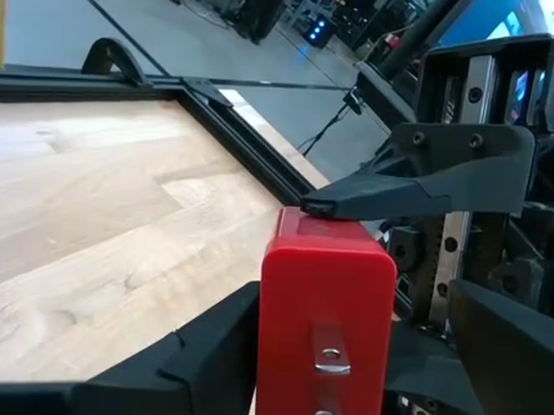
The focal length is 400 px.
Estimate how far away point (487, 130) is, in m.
0.13
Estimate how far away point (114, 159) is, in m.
0.38
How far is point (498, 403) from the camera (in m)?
0.08
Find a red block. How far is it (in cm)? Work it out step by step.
Position in the image: (329, 268)
Endpoints: (260, 323), (389, 331)
Size in the image = √((389 − 260)² + (331 − 323)²) = 129 px
Real size ≈ 2.7 cm
Distance from the camera = focal length × real size ÷ size in the image = 400 × 2.7 ÷ 129 = 8.4 cm
